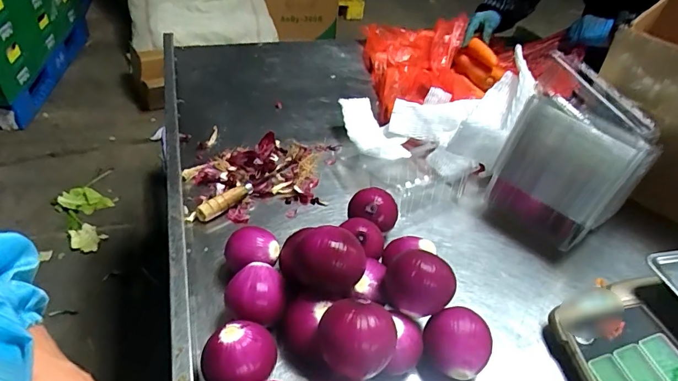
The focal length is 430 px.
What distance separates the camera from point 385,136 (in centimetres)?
81.7

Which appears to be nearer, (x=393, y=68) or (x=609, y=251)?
(x=609, y=251)

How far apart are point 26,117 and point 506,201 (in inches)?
82.74

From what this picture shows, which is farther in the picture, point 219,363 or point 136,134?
point 136,134

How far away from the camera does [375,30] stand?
3.986ft

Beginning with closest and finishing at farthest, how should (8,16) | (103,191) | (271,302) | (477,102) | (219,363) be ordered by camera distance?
1. (219,363)
2. (271,302)
3. (477,102)
4. (103,191)
5. (8,16)

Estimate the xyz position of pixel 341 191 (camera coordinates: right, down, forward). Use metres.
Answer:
(0.004, 0.002, 0.750)

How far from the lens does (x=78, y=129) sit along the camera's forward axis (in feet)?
6.623

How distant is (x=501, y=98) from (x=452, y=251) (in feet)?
1.066

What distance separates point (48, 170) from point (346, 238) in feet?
5.910

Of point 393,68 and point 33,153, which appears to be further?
point 33,153

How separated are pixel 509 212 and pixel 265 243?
406mm

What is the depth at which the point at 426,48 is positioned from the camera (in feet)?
3.634

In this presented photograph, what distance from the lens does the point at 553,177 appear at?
0.652 meters

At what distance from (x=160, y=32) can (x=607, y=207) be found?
7.373ft

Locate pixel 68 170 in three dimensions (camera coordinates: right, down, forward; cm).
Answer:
(-114.2, -8.2, 182.0)

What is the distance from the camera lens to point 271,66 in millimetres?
1077

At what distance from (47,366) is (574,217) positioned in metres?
0.648

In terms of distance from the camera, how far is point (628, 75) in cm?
71.5

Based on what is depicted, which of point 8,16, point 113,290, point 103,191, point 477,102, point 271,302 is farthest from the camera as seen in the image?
point 8,16

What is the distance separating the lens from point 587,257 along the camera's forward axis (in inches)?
27.40

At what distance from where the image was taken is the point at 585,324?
52.4 centimetres

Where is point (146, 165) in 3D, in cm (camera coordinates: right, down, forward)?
(-82.1, -10.7, 184.2)
